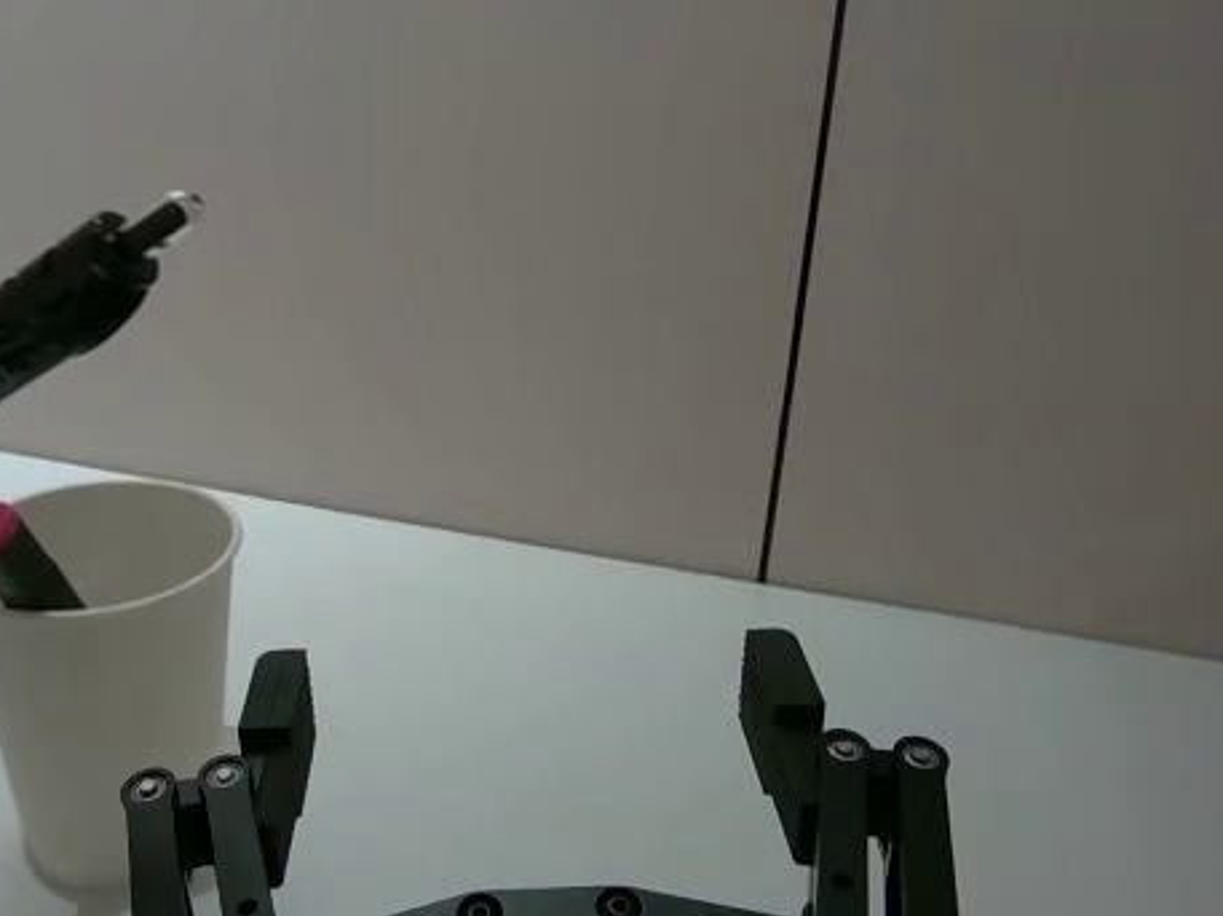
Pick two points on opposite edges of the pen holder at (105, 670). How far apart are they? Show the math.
Real size ≈ 13.3 cm
Edge pixels: (70, 893), (95, 484)
Size in pixels = sqrt((95 - 70)^2 + (893 - 484)^2) = 410 px
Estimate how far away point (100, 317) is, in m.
0.14
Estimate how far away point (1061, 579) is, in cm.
49.7
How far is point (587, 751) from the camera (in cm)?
41.4
